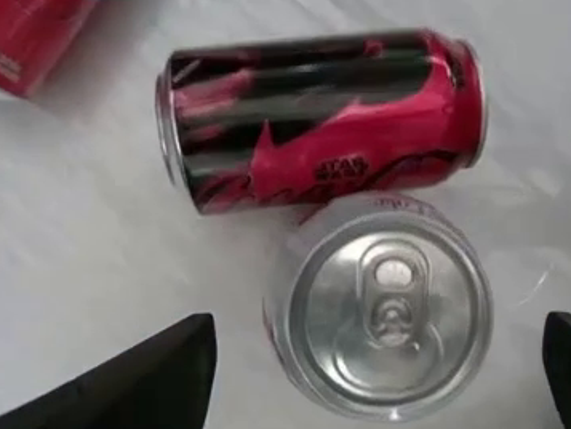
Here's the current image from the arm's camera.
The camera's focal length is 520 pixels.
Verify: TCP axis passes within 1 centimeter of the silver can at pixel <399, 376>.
No

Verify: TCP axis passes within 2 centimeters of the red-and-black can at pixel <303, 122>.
No

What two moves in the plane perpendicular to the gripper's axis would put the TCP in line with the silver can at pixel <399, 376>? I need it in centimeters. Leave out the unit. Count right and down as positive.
(0.8, 3.0)

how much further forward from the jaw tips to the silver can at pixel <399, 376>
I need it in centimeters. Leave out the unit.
3.1

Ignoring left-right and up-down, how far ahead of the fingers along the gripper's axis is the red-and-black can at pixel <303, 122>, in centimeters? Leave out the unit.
9.0

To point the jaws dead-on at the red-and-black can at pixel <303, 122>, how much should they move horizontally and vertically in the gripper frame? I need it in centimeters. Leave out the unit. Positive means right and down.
(-2.2, -3.4)

